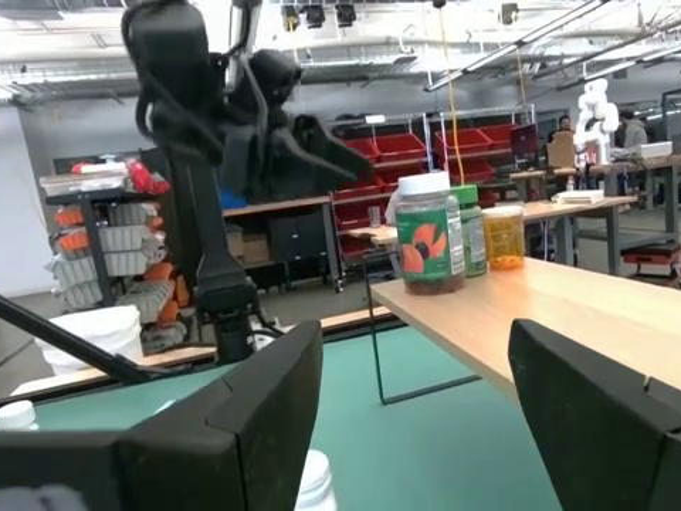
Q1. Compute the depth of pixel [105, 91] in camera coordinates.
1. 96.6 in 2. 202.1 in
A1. 2. 202.1 in

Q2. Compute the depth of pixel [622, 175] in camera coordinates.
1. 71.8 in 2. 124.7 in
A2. 2. 124.7 in

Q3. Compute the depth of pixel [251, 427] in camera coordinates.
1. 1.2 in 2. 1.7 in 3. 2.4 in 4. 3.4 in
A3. 3. 2.4 in

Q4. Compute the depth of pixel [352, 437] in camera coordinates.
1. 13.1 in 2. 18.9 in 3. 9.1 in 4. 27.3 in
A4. 2. 18.9 in

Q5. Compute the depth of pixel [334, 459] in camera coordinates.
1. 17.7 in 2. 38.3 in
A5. 1. 17.7 in

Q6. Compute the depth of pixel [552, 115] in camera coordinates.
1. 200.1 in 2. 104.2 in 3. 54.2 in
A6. 1. 200.1 in

